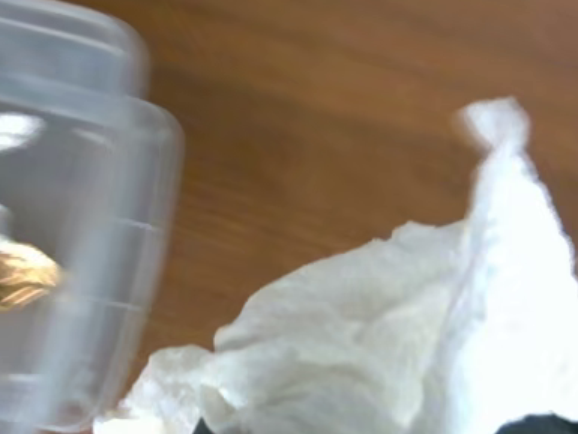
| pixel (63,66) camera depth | 27.4 centimeters |
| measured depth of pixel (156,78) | 29.3 centimeters |
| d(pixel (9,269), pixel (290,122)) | 17.7 centimeters |
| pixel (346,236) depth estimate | 28.8 centimeters |
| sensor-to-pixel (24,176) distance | 26.9 centimeters |
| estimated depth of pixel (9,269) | 24.2 centimeters |
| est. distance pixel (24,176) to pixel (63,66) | 6.7 centimeters |
